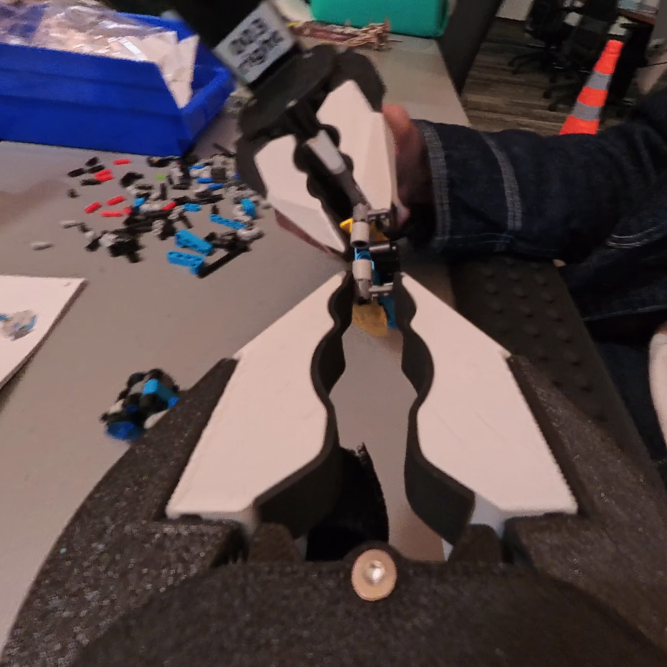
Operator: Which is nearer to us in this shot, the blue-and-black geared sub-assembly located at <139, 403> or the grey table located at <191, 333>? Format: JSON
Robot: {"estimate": "blue-and-black geared sub-assembly"}
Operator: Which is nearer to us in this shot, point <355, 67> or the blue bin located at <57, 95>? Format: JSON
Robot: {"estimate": "point <355, 67>"}
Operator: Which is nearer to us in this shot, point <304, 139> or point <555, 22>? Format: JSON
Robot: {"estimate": "point <304, 139>"}
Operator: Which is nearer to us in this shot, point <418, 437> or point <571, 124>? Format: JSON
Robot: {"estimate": "point <418, 437>"}
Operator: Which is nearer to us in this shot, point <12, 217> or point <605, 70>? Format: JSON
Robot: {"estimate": "point <12, 217>"}
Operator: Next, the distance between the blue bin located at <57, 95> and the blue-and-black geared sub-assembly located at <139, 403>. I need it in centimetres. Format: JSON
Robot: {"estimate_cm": 40.6}
